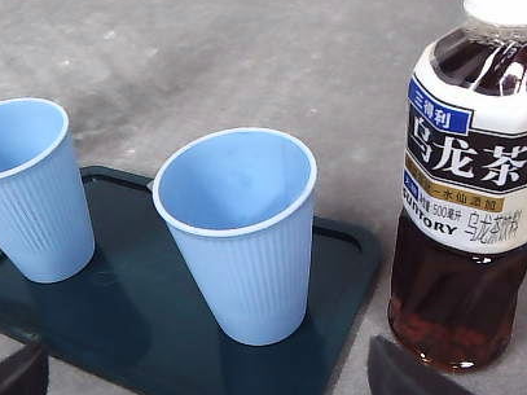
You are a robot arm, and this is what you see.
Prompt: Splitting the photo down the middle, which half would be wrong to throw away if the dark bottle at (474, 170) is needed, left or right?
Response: right

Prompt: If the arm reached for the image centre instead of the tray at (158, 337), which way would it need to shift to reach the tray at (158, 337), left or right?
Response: left

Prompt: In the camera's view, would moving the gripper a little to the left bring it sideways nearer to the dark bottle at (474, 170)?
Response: no

